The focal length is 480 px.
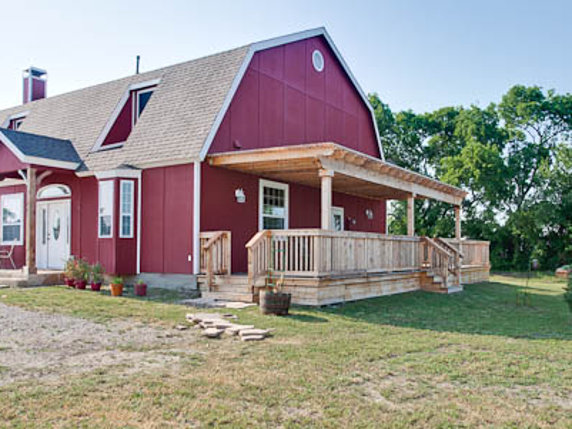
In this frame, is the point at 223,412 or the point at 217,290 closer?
the point at 223,412

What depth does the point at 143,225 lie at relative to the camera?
12.5 m

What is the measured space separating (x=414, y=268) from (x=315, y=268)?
4.61 metres

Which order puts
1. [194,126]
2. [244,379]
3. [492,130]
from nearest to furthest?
[244,379], [194,126], [492,130]

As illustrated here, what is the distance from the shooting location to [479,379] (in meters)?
4.42

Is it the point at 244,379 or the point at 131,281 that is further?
the point at 131,281

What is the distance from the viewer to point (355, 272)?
10.3m

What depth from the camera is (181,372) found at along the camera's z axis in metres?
4.74

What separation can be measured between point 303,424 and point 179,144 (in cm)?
958

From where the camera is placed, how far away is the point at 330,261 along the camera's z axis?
31.6ft

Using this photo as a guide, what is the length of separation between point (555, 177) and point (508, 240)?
4181 mm

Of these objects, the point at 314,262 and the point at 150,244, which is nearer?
the point at 314,262

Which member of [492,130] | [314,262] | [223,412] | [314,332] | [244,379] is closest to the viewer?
[223,412]

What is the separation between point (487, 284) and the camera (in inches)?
617

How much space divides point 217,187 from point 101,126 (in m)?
5.16

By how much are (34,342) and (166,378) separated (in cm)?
261

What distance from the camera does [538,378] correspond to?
4.45 meters

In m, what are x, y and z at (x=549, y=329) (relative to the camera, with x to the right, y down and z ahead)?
(4.27, 1.87, 7.29)

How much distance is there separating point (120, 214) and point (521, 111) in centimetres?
2421

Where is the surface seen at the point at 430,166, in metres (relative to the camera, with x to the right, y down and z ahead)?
(9.29, -3.09, 30.22)

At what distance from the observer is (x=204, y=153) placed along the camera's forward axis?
11.5 metres

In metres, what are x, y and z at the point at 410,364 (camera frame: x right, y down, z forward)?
(1.37, 1.65, 5.06)

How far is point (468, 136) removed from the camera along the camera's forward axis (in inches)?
1095
